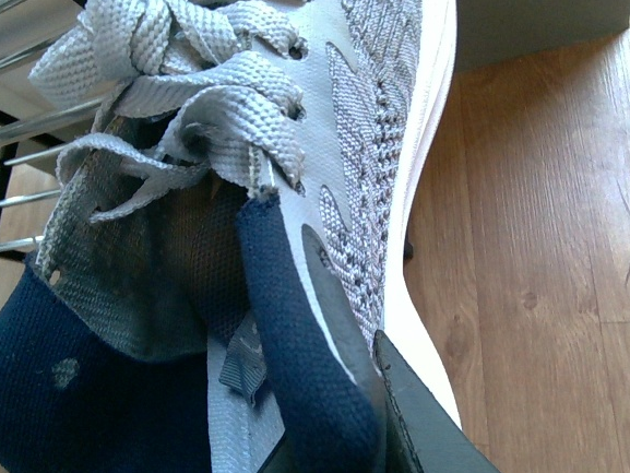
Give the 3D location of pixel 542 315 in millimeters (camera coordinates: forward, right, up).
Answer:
(467, 249, -86)

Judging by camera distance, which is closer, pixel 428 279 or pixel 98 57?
pixel 98 57

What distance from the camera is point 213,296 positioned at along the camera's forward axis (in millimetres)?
106

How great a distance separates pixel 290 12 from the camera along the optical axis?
0.102m

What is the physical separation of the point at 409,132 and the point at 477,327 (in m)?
0.421

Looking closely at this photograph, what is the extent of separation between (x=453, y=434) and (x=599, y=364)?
0.462m

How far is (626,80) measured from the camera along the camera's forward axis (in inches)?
19.34

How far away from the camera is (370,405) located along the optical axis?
0.061 m

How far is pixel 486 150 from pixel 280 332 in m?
0.542

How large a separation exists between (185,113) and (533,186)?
515 mm

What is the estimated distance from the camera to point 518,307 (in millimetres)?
479

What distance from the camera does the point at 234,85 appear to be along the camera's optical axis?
0.244 feet

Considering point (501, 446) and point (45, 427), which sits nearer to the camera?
point (45, 427)

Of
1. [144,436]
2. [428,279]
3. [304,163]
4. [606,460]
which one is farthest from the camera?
[428,279]

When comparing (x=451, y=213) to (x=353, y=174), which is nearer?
(x=353, y=174)

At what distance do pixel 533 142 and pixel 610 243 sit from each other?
0.482 ft

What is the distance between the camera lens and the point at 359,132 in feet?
0.330

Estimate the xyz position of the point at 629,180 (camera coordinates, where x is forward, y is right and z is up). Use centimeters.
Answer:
(46.2, 34.2, 6.1)

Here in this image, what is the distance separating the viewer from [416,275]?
1.758 feet

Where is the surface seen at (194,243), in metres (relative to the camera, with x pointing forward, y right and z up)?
(0.104, -0.029, -0.002)

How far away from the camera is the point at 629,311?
1.413 ft

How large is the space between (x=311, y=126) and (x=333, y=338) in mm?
41

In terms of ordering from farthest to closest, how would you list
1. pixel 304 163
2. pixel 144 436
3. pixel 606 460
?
1. pixel 606 460
2. pixel 144 436
3. pixel 304 163
